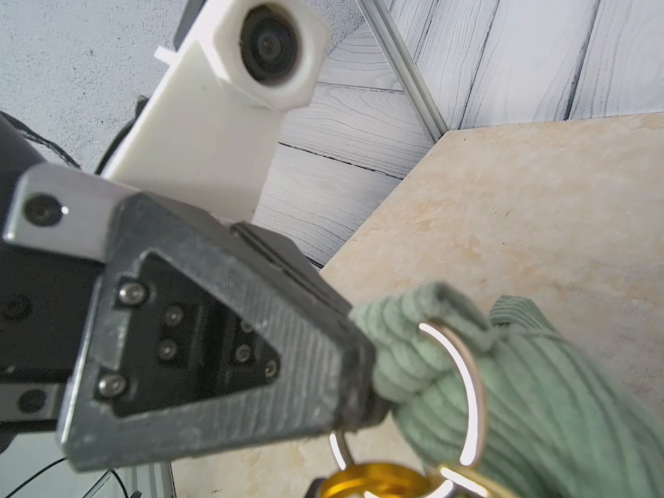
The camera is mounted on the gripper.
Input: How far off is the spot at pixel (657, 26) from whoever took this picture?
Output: I'd estimate 387 mm.
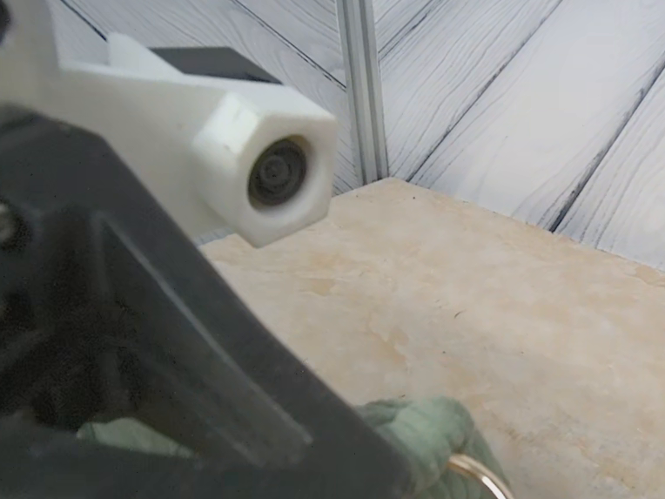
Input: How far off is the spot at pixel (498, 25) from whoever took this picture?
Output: I'd estimate 592 mm.
